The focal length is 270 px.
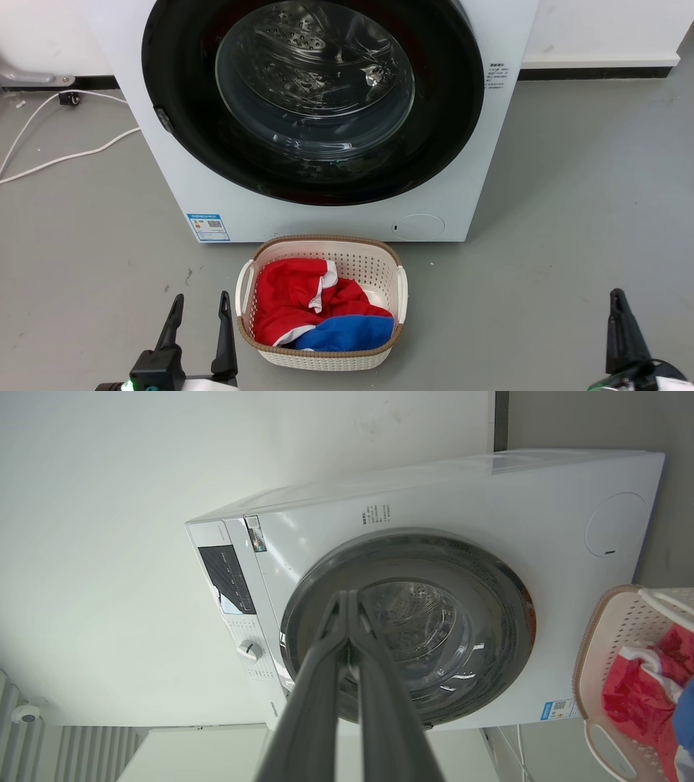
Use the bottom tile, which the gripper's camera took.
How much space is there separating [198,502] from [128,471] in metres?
0.28

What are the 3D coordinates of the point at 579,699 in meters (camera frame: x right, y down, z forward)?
(0.454, 0.225, 0.498)

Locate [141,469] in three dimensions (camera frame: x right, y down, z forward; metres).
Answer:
(-0.756, -0.422, 0.976)

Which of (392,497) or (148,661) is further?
(148,661)

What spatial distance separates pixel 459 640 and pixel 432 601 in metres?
0.11

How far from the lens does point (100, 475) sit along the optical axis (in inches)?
38.87

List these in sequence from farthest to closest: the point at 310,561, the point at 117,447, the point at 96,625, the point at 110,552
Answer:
the point at 96,625 > the point at 110,552 > the point at 117,447 > the point at 310,561

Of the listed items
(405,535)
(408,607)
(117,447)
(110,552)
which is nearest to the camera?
(405,535)

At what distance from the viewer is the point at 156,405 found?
2.889 ft

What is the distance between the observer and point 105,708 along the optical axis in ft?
5.20

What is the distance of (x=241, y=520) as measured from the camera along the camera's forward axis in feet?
1.52

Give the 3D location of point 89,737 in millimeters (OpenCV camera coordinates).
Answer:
(-1644, 995, 1630)

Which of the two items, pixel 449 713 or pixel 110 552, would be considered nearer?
pixel 449 713

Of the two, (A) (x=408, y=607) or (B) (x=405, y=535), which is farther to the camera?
(A) (x=408, y=607)

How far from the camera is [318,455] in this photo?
95.2 centimetres

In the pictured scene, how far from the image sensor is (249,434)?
3.027 feet

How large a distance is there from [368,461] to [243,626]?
718 mm

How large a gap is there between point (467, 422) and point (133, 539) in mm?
1359

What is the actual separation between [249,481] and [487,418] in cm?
85.7

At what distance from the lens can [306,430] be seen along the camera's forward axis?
91.9 centimetres

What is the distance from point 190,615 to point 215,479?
639mm

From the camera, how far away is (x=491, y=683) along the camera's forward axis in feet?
1.79

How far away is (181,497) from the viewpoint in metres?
1.02
